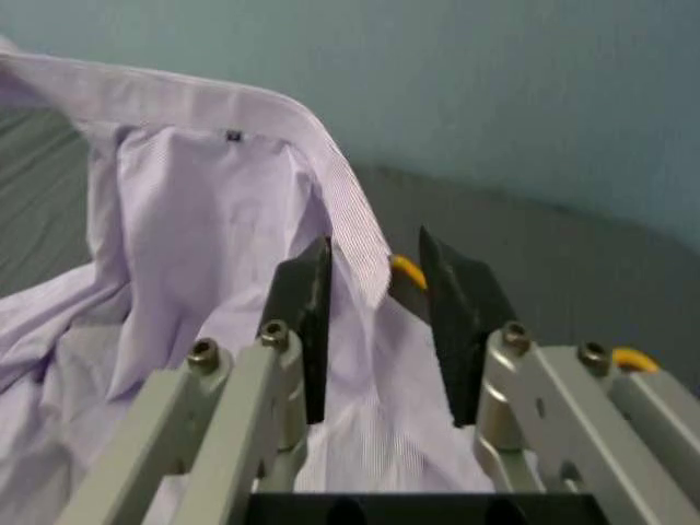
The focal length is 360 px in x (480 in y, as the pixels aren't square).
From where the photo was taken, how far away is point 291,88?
60.2cm

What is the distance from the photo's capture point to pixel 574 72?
1.359 feet

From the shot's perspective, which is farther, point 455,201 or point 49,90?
point 455,201

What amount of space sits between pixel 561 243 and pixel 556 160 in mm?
86

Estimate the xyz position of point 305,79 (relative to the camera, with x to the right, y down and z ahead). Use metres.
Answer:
(-0.065, -0.229, 0.582)

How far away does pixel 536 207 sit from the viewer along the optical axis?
0.51 meters

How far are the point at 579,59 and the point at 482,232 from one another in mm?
186

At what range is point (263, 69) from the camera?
1.995ft

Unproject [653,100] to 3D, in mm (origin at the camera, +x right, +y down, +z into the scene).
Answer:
(351, -140, 396)

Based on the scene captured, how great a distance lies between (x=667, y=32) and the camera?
36.1 centimetres

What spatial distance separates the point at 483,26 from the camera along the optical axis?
430 mm

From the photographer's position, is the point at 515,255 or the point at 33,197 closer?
the point at 515,255

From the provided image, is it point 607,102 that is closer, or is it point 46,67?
point 46,67

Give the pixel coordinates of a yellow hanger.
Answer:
[408,271]

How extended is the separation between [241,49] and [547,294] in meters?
0.55

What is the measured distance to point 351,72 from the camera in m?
0.54

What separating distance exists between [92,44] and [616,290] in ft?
3.36

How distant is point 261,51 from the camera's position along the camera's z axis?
0.59 metres
